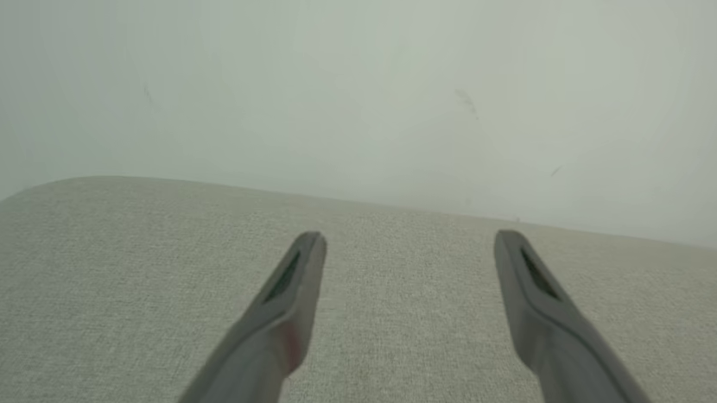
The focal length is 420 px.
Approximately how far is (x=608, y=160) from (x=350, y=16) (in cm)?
44.0

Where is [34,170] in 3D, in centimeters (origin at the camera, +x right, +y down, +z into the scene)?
(-48.3, -4.6, 66.5)

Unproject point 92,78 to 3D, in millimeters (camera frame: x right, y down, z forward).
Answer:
(-356, -165, 595)

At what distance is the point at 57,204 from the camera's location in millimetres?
385

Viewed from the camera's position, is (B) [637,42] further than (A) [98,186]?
Yes

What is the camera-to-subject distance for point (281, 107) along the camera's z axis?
23.65 inches

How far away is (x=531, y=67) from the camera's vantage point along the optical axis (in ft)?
1.848

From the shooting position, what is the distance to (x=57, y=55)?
1.915 ft

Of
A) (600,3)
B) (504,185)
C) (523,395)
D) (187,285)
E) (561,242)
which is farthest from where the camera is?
(504,185)

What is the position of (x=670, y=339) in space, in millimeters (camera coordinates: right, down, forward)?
(227, 101, 279)

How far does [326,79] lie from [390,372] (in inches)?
17.24

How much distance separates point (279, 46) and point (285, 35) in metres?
0.016

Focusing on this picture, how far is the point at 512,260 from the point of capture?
3.48 inches

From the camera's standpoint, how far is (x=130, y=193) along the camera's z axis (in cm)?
40.9

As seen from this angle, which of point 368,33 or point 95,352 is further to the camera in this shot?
point 368,33

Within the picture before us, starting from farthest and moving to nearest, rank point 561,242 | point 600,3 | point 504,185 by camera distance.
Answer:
point 504,185
point 600,3
point 561,242

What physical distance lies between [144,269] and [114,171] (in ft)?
1.381

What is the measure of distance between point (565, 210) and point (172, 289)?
59.1cm

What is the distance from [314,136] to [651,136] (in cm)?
50.8

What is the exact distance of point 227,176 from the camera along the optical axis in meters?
0.650

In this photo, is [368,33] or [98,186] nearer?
[98,186]

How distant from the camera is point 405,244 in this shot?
36.1cm

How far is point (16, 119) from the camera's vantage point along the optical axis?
62.8 cm
